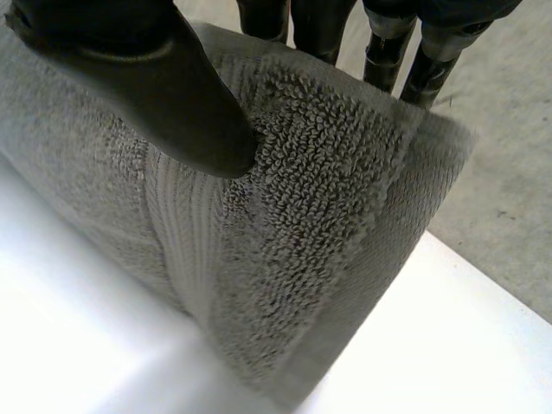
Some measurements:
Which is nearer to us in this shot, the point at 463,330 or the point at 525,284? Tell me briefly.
The point at 463,330, I think.
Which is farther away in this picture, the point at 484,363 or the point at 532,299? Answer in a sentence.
The point at 532,299 is deeper.
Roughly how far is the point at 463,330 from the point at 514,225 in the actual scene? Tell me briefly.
About 0.228 m, straight-line.
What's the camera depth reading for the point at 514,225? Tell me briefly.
0.592 m, roughly.
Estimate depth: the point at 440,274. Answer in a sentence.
I'd estimate 0.568 m.
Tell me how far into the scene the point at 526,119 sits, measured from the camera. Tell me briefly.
Depth: 0.548 m.
